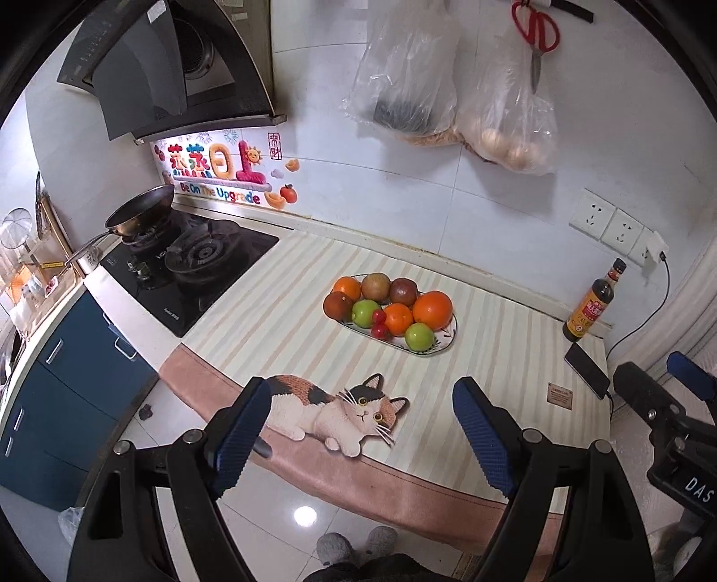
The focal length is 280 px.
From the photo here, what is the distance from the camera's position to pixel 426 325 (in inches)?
20.10

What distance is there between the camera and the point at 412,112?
0.36 meters

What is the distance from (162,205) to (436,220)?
899mm

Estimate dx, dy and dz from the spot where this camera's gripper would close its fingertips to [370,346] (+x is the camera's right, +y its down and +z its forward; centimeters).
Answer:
(2.0, 4.9, 41.7)

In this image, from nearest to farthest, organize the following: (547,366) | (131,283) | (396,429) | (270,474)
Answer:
(396,429)
(547,366)
(131,283)
(270,474)

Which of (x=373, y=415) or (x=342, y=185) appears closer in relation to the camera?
(x=373, y=415)

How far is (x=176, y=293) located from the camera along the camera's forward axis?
62.7 cm

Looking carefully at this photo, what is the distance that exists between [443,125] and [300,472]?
638 mm

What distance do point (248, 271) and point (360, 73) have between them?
545 mm

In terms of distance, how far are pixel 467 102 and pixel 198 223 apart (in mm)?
942

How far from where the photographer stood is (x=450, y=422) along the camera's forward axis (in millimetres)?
442

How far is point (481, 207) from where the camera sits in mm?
533

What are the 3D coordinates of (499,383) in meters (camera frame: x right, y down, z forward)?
(0.282, 0.160, 0.491)

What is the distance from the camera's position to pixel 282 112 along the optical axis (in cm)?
54.5

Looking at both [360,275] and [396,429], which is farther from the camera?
[360,275]

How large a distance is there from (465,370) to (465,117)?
47.5cm

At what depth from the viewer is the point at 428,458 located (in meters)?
0.40

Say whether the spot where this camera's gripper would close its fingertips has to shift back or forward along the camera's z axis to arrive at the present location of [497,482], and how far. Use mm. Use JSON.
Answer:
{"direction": "back", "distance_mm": 65}

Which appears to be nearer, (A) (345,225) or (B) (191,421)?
(A) (345,225)

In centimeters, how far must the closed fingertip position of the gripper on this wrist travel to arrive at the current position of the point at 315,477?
35.4

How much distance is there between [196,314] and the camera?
0.58 meters

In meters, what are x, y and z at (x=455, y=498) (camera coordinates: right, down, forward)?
(0.156, 0.318, 0.348)

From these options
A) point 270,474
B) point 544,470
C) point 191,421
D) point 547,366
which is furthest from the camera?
point 191,421

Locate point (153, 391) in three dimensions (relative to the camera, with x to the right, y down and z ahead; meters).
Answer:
(-1.186, 0.501, 1.192)

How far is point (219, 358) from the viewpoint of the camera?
0.51 m

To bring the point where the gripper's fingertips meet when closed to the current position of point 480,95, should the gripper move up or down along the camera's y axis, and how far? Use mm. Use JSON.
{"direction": "up", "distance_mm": 359}

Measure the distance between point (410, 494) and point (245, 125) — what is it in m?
0.82
